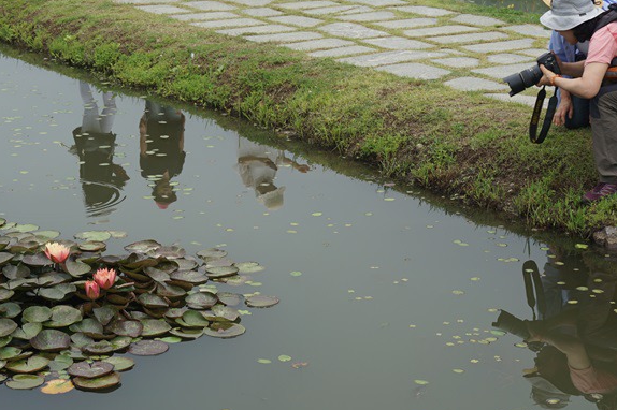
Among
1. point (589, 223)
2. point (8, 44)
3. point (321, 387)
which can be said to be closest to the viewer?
point (321, 387)

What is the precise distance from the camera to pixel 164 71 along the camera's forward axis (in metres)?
6.99

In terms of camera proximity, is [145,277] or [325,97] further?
[325,97]

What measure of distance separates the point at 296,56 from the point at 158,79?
3.23 feet

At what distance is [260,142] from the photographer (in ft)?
19.7

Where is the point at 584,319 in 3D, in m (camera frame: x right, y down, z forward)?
(1.07, 0.45, 3.95)

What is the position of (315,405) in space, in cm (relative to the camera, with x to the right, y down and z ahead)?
(2, 64, 324)

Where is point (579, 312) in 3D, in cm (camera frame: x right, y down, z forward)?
(107, 43, 400)

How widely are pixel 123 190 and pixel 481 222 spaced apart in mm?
1821

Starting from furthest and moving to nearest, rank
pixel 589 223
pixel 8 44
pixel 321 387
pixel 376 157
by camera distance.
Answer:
pixel 8 44 → pixel 376 157 → pixel 589 223 → pixel 321 387

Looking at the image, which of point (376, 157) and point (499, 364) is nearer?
point (499, 364)

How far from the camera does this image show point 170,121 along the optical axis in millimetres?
6379

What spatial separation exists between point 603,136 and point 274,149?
6.57 ft

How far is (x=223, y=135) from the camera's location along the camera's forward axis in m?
6.13

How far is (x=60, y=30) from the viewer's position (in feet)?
26.5

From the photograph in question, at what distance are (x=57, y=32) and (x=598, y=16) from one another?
4.86 m

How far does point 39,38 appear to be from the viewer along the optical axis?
811cm

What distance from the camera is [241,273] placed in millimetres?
4171

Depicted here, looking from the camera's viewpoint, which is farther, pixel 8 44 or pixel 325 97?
pixel 8 44

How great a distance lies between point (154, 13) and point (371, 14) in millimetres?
1780

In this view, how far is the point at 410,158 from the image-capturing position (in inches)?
212

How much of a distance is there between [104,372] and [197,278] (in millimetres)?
751

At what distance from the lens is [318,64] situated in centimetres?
650
